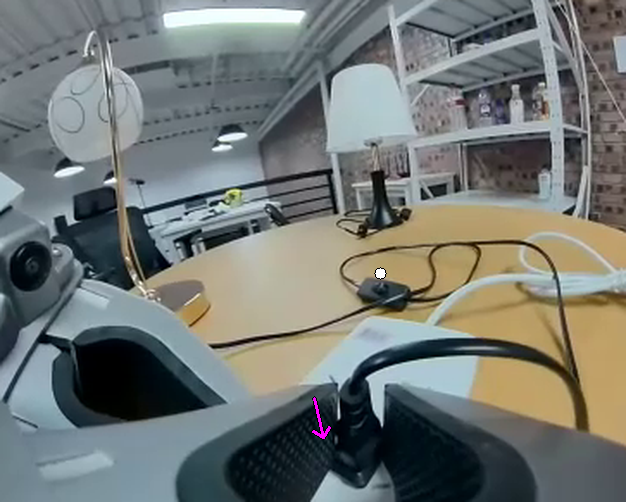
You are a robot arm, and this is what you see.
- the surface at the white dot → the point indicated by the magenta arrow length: 0.272 m.
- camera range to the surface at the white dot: 0.337 m.
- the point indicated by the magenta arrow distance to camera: 0.082 m.
